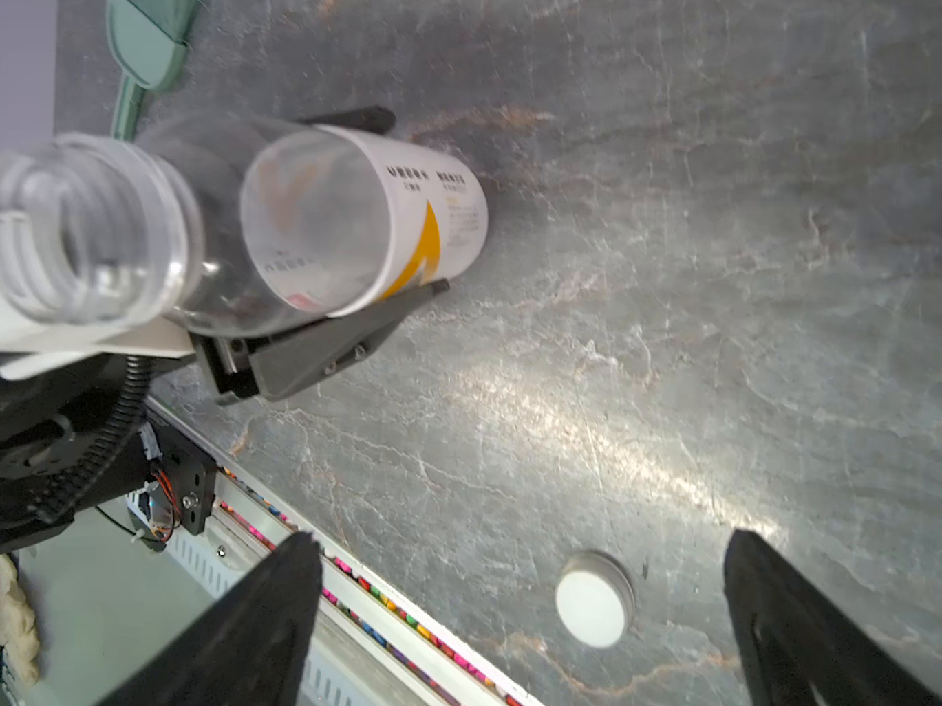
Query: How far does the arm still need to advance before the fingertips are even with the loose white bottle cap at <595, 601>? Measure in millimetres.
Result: ~85 mm
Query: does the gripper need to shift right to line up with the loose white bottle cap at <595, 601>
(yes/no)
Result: yes
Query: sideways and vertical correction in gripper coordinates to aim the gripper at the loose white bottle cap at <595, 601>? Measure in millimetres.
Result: right: 38 mm / down: 146 mm
